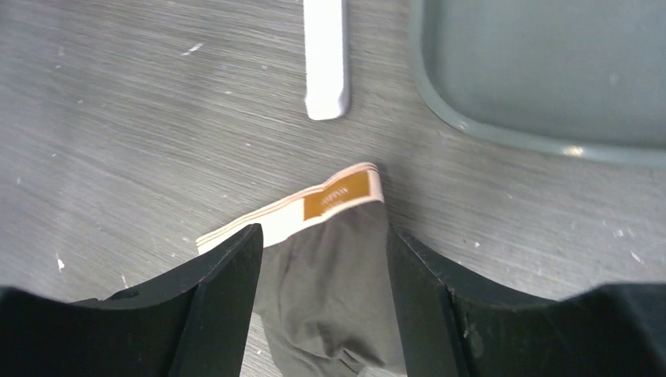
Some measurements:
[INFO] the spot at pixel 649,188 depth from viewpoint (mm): 216
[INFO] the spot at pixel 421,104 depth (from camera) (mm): 260
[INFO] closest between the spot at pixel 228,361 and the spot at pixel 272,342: spot at pixel 228,361
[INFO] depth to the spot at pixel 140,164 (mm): 352
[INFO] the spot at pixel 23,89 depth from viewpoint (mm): 410
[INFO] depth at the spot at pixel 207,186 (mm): 324
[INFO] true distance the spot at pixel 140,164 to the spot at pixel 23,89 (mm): 209
